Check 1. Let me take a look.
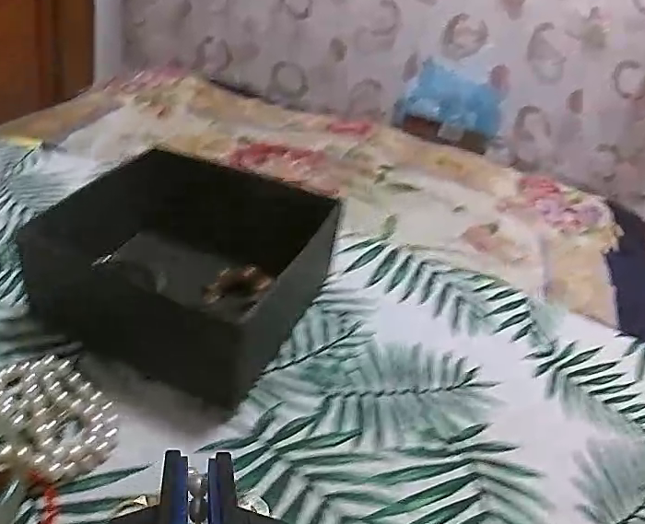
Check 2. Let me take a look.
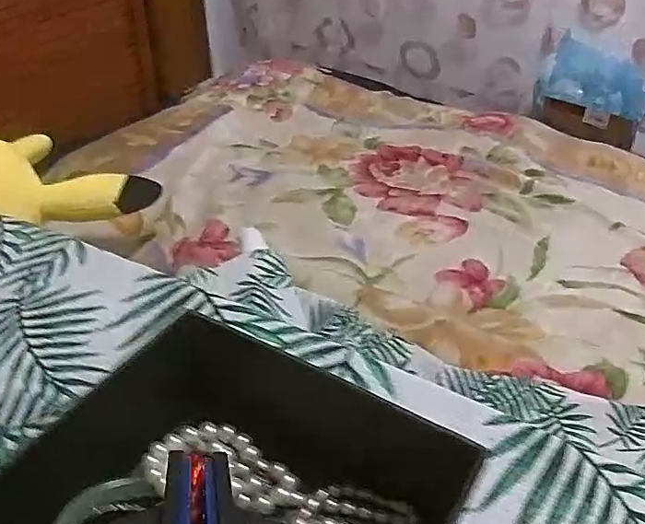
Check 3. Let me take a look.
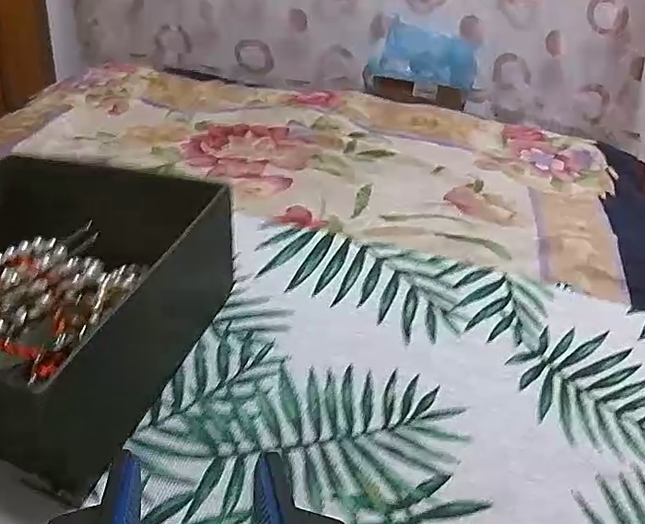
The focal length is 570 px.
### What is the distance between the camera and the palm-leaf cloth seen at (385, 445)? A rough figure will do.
About 200 millimeters.

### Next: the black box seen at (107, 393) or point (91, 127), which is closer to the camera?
The black box seen at (107, 393).

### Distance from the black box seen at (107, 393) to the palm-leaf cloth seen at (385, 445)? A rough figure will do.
About 101 millimeters.

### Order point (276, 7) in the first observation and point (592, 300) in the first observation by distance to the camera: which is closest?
Point (592, 300) in the first observation.

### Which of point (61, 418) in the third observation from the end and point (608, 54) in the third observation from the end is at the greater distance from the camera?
Point (608, 54) in the third observation from the end.

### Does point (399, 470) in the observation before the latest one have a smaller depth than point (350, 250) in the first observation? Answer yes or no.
Yes.

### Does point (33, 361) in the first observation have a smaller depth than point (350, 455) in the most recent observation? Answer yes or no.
No.

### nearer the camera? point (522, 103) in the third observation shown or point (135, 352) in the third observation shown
Point (135, 352) in the third observation shown.

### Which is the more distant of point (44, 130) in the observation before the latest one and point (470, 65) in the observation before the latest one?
Point (470, 65) in the observation before the latest one.

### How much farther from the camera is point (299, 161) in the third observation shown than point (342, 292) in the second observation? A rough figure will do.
332 millimeters.

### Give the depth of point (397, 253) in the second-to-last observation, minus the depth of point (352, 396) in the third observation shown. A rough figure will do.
613 millimeters.

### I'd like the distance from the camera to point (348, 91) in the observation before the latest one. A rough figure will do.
About 1338 millimeters.

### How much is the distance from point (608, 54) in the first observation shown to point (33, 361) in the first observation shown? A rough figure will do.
About 2081 millimeters.

